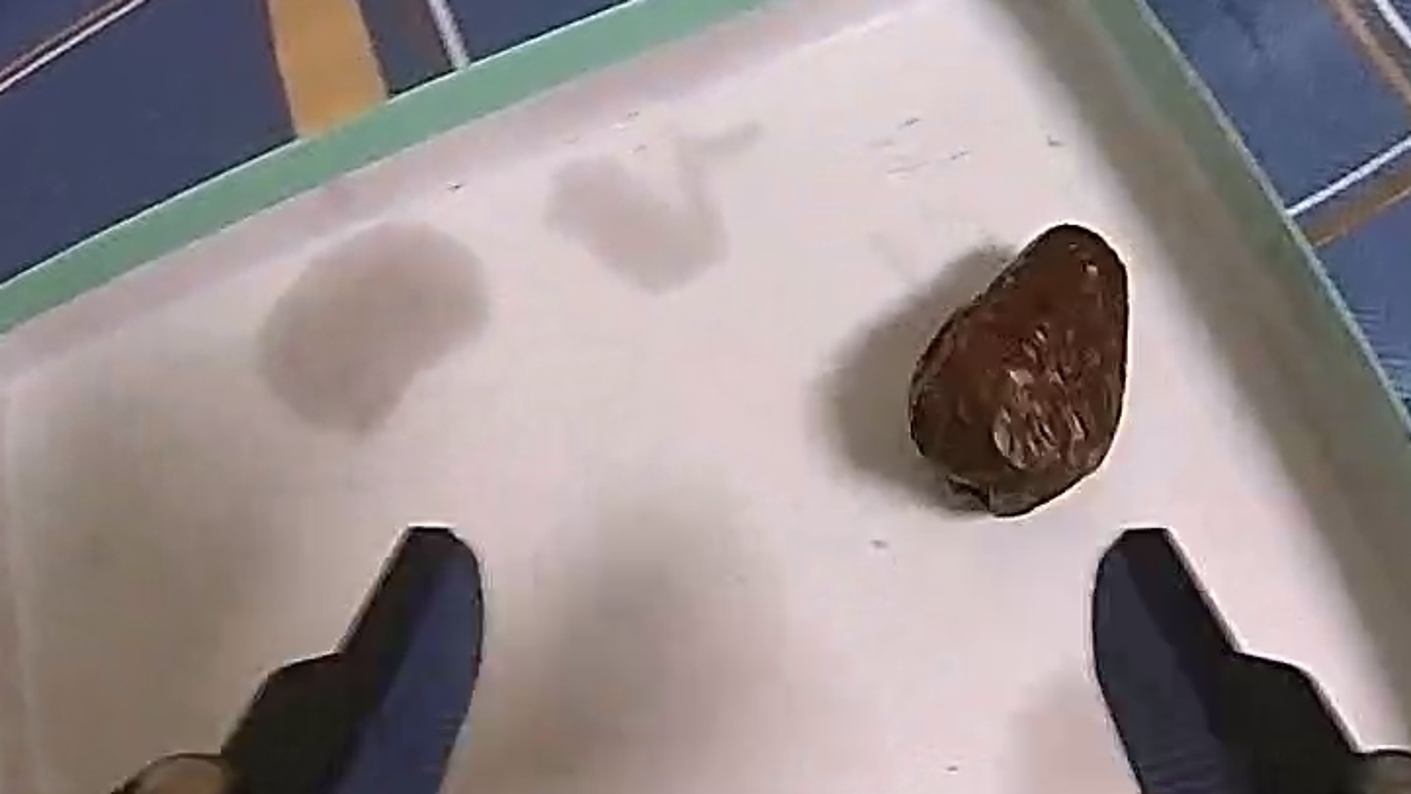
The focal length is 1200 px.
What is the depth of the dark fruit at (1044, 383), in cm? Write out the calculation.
Physical span ≈ 3.5 cm
Edges: (971, 302), (1107, 453)
Span in the image = √((1107 - 971)² + (453 - 302)²) = 203 px
Depth = focal length × physical span / span in the image = 1200 × 3.5 / 203 = 20.7 cm
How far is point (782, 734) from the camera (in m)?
0.200
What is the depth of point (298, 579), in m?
0.228
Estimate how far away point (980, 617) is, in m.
0.205
